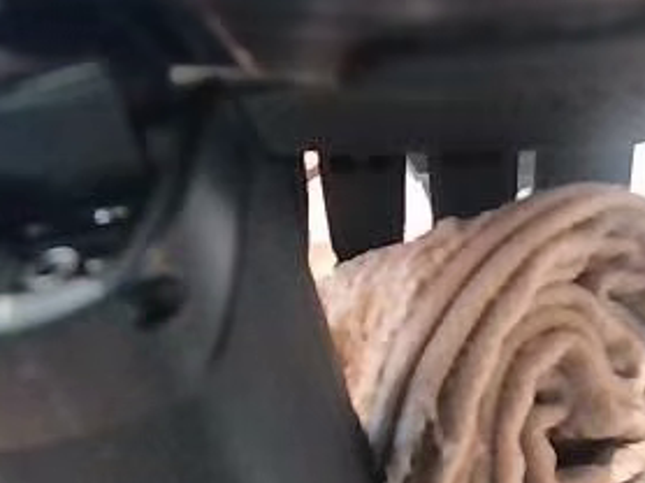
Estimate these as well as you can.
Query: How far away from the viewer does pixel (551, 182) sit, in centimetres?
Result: approximately 9.2 cm
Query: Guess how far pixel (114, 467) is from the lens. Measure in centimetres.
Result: approximately 6.0 cm
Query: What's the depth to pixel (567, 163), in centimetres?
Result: approximately 9.0 cm
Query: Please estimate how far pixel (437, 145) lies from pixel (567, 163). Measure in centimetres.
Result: approximately 3.0 cm
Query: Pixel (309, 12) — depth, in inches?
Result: approximately 2.2 in
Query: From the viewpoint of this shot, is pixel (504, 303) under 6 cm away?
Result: no
